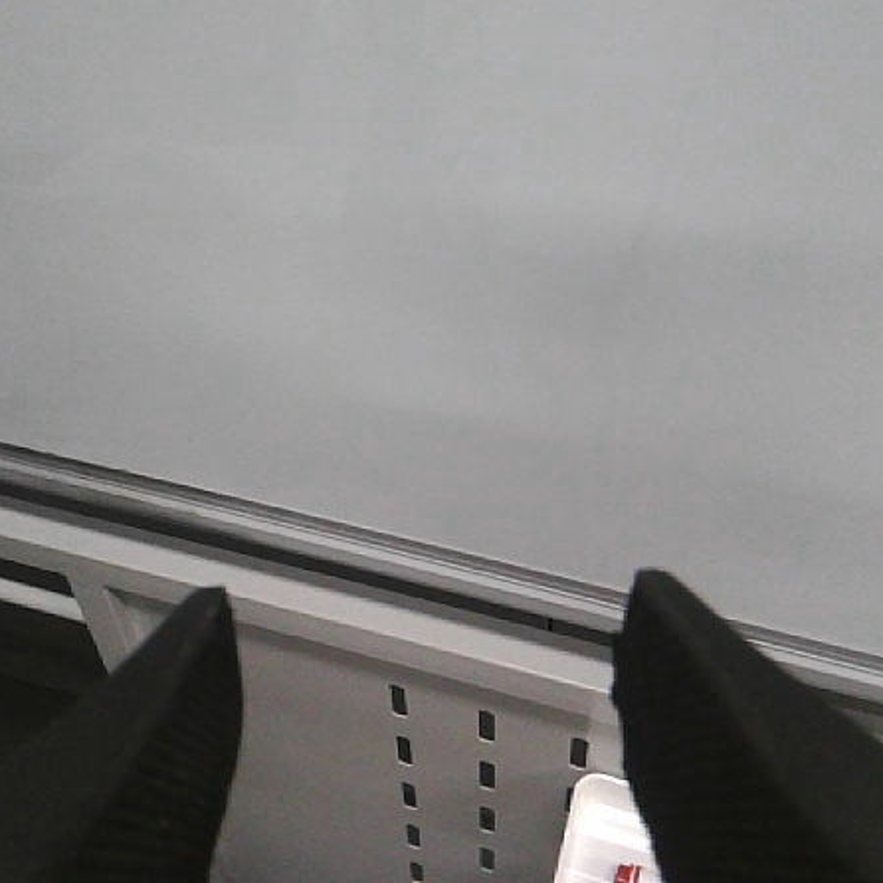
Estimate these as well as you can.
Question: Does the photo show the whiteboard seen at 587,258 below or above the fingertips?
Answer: above

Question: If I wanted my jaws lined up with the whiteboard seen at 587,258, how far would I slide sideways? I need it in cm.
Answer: right by 4.0 cm

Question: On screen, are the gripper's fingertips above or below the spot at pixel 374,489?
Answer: below

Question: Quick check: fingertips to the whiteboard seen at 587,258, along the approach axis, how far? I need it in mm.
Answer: 141 mm

